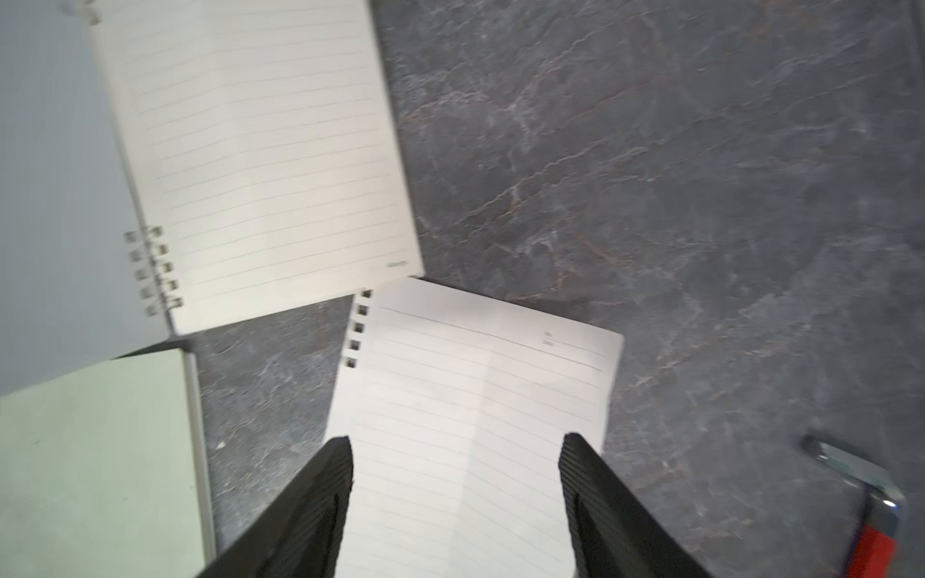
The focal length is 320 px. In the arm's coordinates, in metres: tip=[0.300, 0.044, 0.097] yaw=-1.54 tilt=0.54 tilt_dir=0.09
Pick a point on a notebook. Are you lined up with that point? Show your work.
Notebook: pixel (470, 378)
Spot straight below the gripper: (462, 389)
Gap right in the image ≈ 0.005 m
Gap up in the image ≈ 0.006 m
Image right, in the arm's axes = (cos(yaw), sin(yaw)) = (cos(-1.54), sin(-1.54)) = (0.031, -1.000)
Image up, in the arm's axes = (-sin(yaw), cos(yaw)) = (1.000, 0.031)
Move = gap right × image right + gap up × image up = 0.005 × (0.031, -1.000) + 0.006 × (1.000, 0.031) = (0.006, -0.005) m
New position = tip + move = (0.300, 0.044) + (0.006, -0.005) = (0.306, 0.039) m
Length of the move = √(0.006² + (-0.005)²) = 0.008 m
Lined up (within 0.02 m)? 0.008 < 0.02, so yes
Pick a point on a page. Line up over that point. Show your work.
Page: pixel (248, 85)
Spot straight below the gripper: (462, 389)
Gap right in the image ≈ -0.131 m
Gap up in the image ≈ 0.167 m
Image right, in the arm's axes = (cos(yaw), sin(yaw)) = (cos(-1.54), sin(-1.54)) = (0.031, -1.000)
Image up, in the arm's axes = (-sin(yaw), cos(yaw)) = (1.000, 0.031)
Move = gap right × image right + gap up × image up = -0.131 × (0.031, -1.000) + 0.167 × (1.000, 0.031) = (0.163, 0.136) m
New position = tip + move = (0.300, 0.044) + (0.163, 0.136) = (0.463, 0.180) m
Length of the move = √(0.163² + 0.136²) = 0.212 m
Already lined up (within 0.02 m)? 0.212 ≥ 0.02, so no
